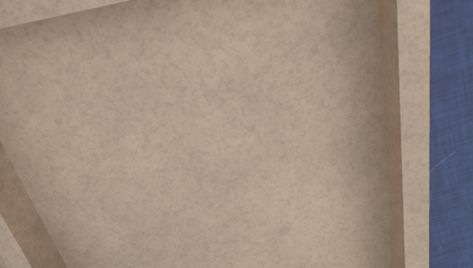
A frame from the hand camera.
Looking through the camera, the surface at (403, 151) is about 12.3 cm away.
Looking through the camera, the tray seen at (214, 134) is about 13.9 cm away.
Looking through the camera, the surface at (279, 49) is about 12.6 cm away.
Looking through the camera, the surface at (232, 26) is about 12.3 cm away.
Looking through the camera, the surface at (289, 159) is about 14.3 cm away.
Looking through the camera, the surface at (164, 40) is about 12.5 cm away.
